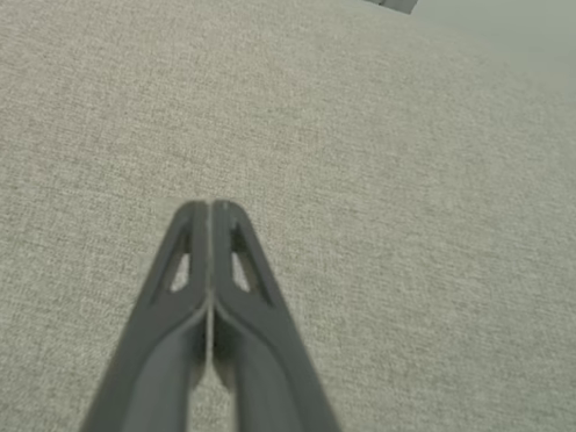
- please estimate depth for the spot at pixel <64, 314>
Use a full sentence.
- The spot at pixel <64, 314> sits 6.5 inches from the camera.
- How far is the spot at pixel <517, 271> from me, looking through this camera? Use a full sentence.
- The spot at pixel <517, 271> sits 10.0 inches from the camera.
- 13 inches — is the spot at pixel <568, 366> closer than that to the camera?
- yep
